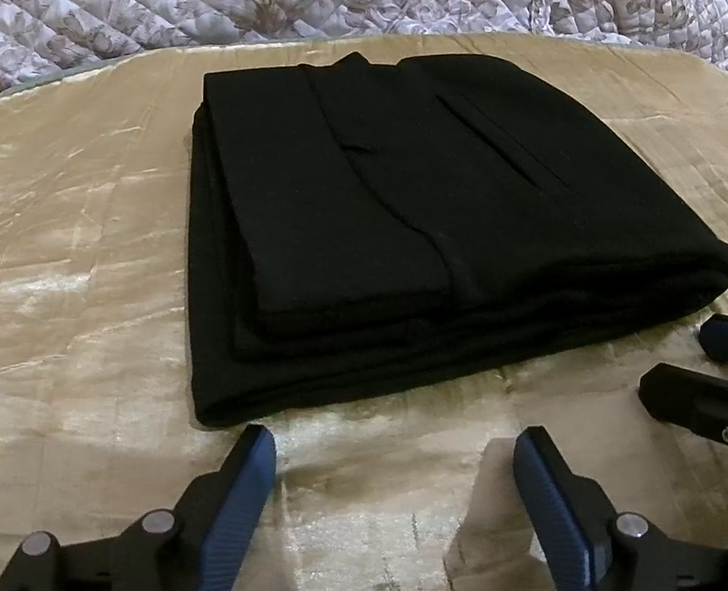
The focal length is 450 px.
(1) Camera-to-point at <294, 346> range?
Solution: 4.5 in.
(2) what depth is the point at <213, 457> at
Solution: 4.6 in.
(3) Please give distance of the point at <168, 47> from the point at <84, 58>.
Solution: 3.6 in.
(4) In this picture, how far from the camera is the point at <678, 318>?
Solution: 5.8 in.
(5) Of the point at <168, 47> and the point at <419, 445>, which is a longer way from the camera?
Solution: The point at <168, 47>.
(6) How far does the camera sit from the point at <84, 58>?
Solution: 13.4 in.
(7) Taking depth into account, what's the distance between the point at <678, 318> and the point at <213, 457>?
Solution: 6.9 in.
(8) Can you tell how far the point at <533, 77> is from the camera?
Solution: 9.2 in.
